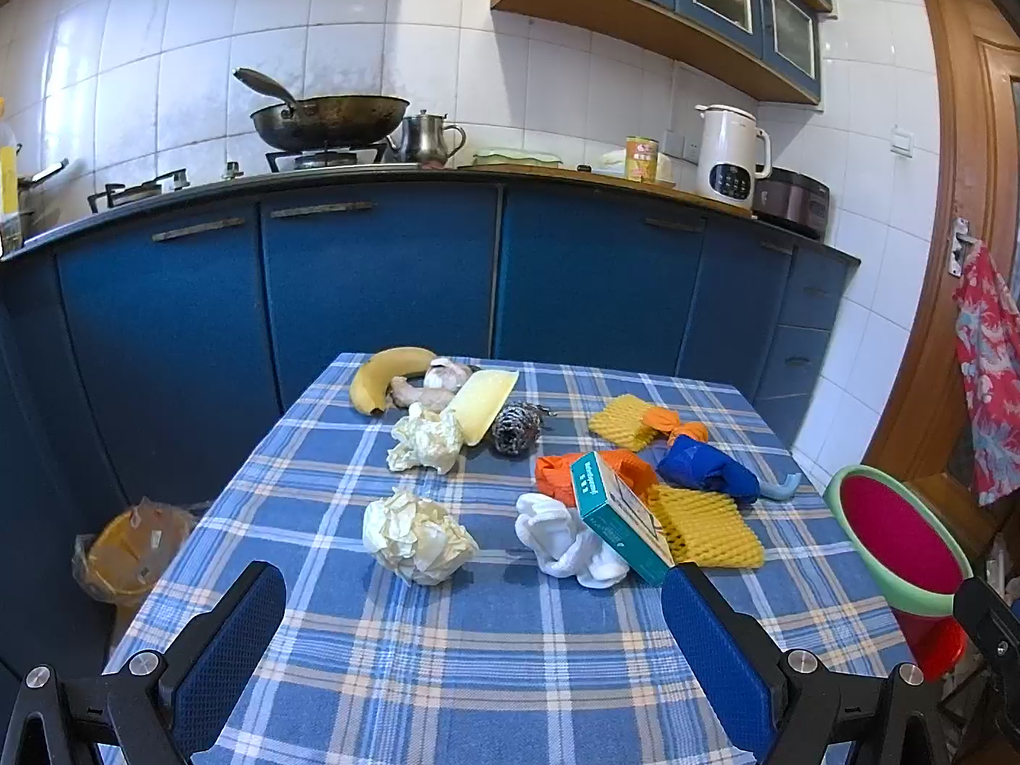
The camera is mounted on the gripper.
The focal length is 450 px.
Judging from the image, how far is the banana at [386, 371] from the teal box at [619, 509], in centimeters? 31.5 centimeters.
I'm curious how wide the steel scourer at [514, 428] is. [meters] 0.041 meters.
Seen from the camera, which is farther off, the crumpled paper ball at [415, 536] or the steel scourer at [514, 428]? The steel scourer.
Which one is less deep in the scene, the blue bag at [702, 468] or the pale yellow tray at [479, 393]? The blue bag.
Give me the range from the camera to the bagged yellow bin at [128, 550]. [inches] 25.1 inches.
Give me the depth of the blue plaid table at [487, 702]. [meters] 0.201 meters.
